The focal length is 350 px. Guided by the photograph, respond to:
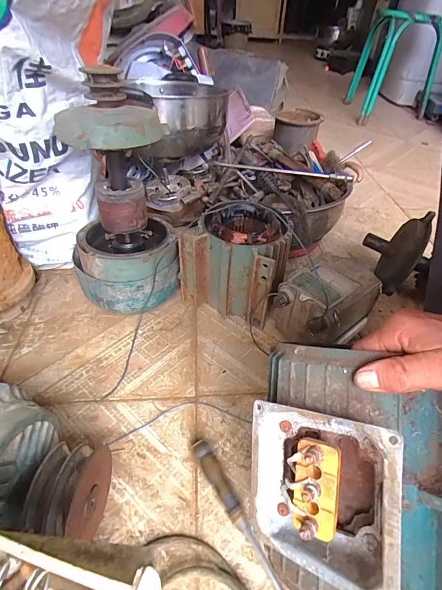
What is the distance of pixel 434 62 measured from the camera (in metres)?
1.605

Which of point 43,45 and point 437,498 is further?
point 43,45

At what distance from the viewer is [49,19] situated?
51.0cm

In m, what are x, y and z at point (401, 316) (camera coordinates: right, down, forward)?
(0.142, 0.017, 0.267)

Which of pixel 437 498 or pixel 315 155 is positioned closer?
pixel 437 498

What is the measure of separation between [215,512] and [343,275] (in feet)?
1.246

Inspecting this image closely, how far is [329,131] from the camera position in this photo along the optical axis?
1.526 m

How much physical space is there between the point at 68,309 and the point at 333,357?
54.3 centimetres

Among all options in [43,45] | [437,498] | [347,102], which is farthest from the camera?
[347,102]

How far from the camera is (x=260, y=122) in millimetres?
1133

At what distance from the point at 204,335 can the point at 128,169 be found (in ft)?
1.673

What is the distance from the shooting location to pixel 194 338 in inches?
24.15

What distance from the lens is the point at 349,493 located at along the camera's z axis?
0.884ft

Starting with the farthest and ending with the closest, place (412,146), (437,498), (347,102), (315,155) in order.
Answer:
(347,102) > (412,146) > (315,155) > (437,498)

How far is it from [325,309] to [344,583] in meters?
0.315

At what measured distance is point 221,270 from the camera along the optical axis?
1.929ft

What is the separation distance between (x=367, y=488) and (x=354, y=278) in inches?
13.34

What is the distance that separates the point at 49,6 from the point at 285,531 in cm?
68.5

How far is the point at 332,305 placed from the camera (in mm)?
480

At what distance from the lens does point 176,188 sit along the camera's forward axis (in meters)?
0.869

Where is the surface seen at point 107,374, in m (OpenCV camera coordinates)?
(-0.181, 0.128, 0.556)

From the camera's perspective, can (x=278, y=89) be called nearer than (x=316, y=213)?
No

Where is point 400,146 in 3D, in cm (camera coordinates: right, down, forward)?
(74.3, -61.3, 142.7)
